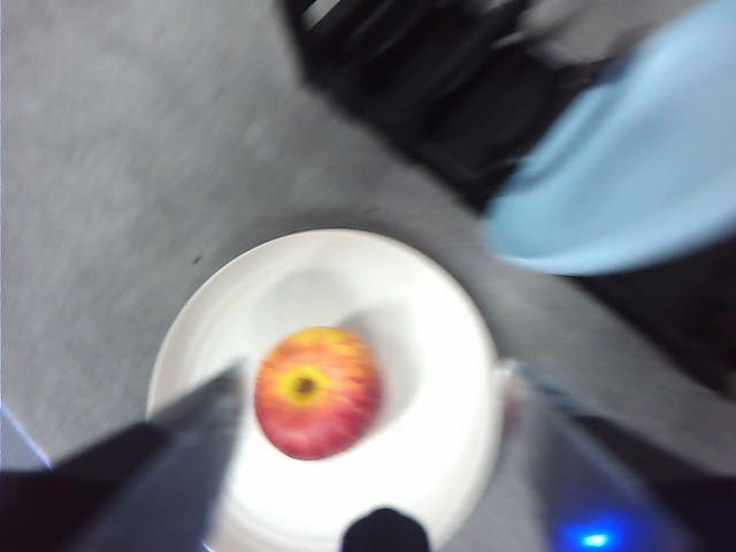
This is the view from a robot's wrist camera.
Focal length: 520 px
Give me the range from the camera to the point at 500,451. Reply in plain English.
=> 314 mm from the camera.
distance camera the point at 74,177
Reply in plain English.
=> 375 mm from the camera.
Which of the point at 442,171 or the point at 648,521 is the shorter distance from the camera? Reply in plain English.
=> The nearer one is the point at 648,521.
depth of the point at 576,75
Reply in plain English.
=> About 342 mm.
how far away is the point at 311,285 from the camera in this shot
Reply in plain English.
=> Roughly 333 mm.
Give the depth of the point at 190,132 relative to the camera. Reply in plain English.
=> That's 378 mm.
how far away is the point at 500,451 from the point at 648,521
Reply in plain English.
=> It's about 251 mm.
